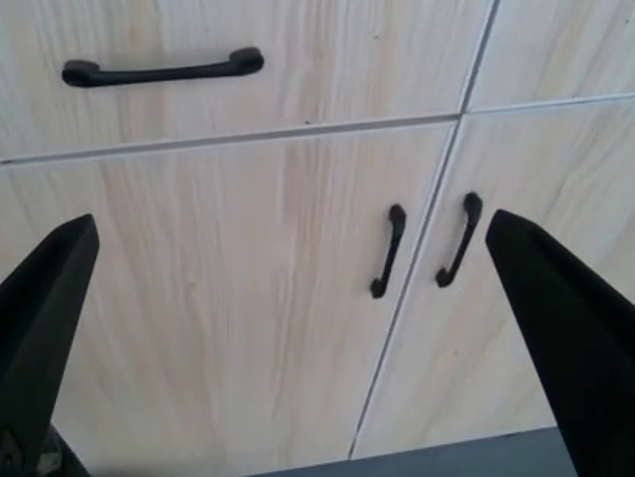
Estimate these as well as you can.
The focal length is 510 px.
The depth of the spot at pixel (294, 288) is 53 centimetres.
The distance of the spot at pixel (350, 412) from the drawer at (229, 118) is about 55 centimetres.
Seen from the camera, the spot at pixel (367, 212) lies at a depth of 47 centimetres.
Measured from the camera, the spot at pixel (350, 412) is 78 centimetres away.
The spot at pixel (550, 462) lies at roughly 95 centimetres from the camera.
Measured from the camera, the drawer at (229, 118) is 38 centimetres away.
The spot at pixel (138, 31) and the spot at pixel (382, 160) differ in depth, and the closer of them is the spot at pixel (138, 31).
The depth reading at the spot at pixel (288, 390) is 69 centimetres.
